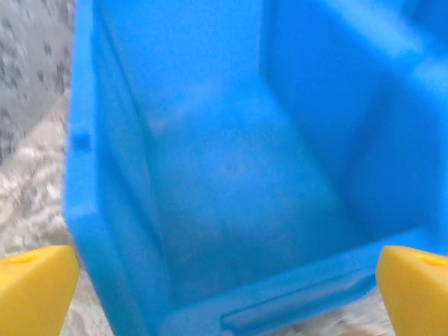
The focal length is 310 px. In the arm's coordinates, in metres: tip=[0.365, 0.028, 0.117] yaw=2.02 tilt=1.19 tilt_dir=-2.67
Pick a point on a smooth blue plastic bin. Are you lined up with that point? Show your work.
Smooth blue plastic bin: pixel (269, 131)
Spot straight below the gripper: (231, 308)
Gap right in the image ~ 0.032 m
Gap up in the image ~ 0.150 m
Image right, in the arm's axes = (cos(yaw), sin(yaw)) = (cos(2.02), sin(2.02)) = (-0.434, 0.901)
Image up, in the arm's axes = (-sin(yaw), cos(yaw)) = (-0.901, -0.434)
Move = gap right * image right + gap up * image up = 0.032 * (-0.434, 0.901) + 0.150 * (-0.901, -0.434) = (-0.149, -0.036) m
New position = tip + move = (0.365, 0.028) + (-0.149, -0.036) = (0.216, -0.008) m
Distance to move = sqrt((-0.149)**2 + (-0.036)**2) = 0.153 m
Lined up (within 0.02 m)? 0.153 >= 0.02, so no
